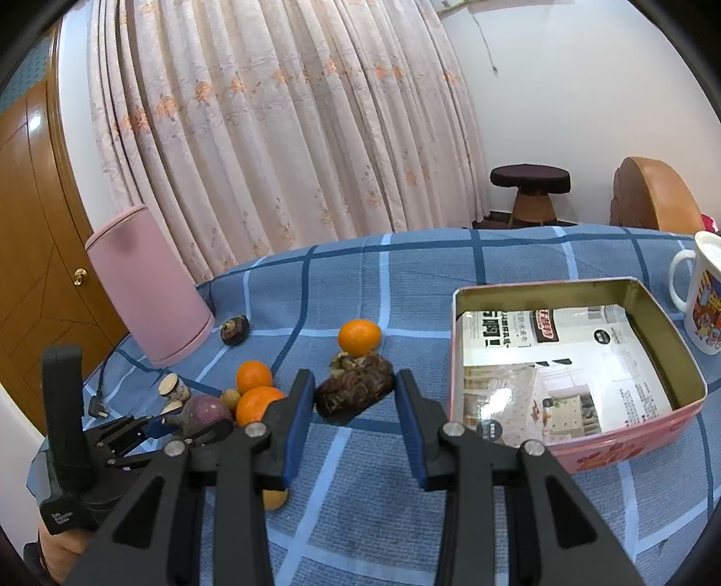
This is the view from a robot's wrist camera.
Q: So how far away from us is point [336, 90] in this picture? A rough figure will do. Say it as you would aloud.
A: one hundred centimetres
Q: How far back from the lens is point [217, 167]? A rough figure will do. Say it as you would aloud.
A: eighty-six centimetres
Q: In the actual world, point [271, 95] is how far from point [264, 310]? A rough figure will do. Say it as you would aloud.
A: one hundred eight centimetres
Q: Distance between point [433, 118] and point [193, 243] please
A rough figure will do. Say it as you would aloud.
A: one hundred seventy-three centimetres
Q: How far off is point [271, 95] from whoever took this picture? A rough figure will do. Say it as you would aloud.
A: eighty-nine centimetres
